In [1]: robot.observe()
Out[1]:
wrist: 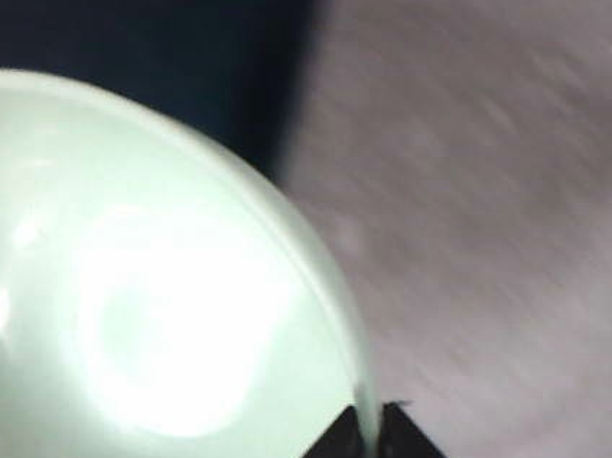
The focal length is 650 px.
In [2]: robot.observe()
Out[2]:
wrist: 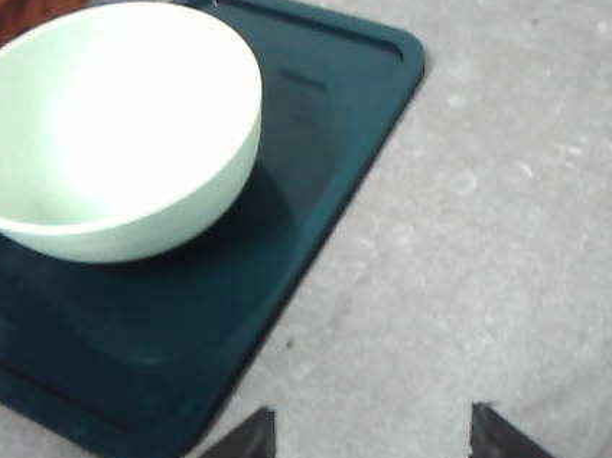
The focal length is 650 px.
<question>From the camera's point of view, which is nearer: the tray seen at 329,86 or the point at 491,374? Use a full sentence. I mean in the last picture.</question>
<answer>In the depth comparison of the tray seen at 329,86 and the point at 491,374, the closer one is the point at 491,374.</answer>
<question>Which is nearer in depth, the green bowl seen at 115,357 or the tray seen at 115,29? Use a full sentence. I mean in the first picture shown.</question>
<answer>In the comparison between the green bowl seen at 115,357 and the tray seen at 115,29, the closer to the camera is the green bowl.</answer>
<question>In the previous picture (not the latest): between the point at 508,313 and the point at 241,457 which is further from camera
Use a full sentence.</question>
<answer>In terms of distance to the camera, between the point at 508,313 and the point at 241,457 the larger belongs to the point at 508,313.</answer>
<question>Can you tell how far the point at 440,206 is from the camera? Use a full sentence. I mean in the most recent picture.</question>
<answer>Along the camera's viewing axis, the point at 440,206 is 31.2 cm out.</answer>
